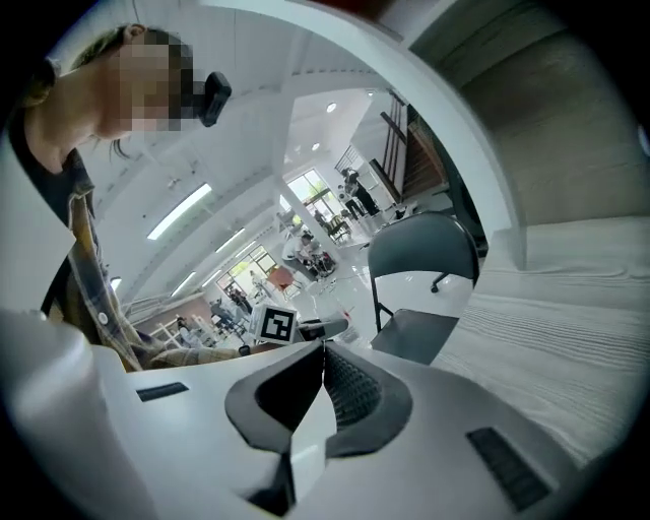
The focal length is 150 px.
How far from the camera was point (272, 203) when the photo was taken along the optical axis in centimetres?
423.1

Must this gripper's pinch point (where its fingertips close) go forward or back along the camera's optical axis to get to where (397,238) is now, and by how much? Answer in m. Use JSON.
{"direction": "forward", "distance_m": 0.386}

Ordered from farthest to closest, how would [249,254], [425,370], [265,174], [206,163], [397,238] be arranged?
[249,254] → [265,174] → [206,163] → [397,238] → [425,370]

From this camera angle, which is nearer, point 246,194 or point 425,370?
point 425,370

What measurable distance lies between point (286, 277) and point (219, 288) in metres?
2.388

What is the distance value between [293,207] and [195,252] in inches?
117.44

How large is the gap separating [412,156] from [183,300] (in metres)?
8.131

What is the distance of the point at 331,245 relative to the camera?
146.03 inches

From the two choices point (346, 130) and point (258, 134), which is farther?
point (346, 130)

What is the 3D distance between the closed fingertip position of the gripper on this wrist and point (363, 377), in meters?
0.049

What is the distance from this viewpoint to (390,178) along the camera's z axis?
3.440 meters

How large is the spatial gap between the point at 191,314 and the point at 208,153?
4766 mm

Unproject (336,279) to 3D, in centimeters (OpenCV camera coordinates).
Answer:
(23.9, 28.1, 289.7)

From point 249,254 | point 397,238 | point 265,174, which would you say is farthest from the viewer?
point 249,254

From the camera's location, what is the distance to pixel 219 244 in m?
3.888

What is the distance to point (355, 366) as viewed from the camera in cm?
7.2

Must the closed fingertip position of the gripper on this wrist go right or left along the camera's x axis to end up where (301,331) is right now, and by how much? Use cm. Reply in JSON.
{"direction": "left", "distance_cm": 3.8}

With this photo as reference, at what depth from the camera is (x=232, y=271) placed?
4.276 m

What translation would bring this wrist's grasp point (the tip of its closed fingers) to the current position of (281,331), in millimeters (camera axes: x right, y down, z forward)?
(-68, 65, 147)

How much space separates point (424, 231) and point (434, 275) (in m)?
1.103

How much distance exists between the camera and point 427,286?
46.66 inches

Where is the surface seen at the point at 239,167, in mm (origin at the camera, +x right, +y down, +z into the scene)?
(-1620, -1874, 2410)

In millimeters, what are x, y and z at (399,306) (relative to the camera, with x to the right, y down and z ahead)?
(671, 365, 1257)

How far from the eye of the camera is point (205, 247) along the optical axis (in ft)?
12.234

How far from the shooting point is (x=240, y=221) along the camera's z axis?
3.997 m

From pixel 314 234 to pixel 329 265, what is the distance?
84.8cm

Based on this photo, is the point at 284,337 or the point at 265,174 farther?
the point at 265,174
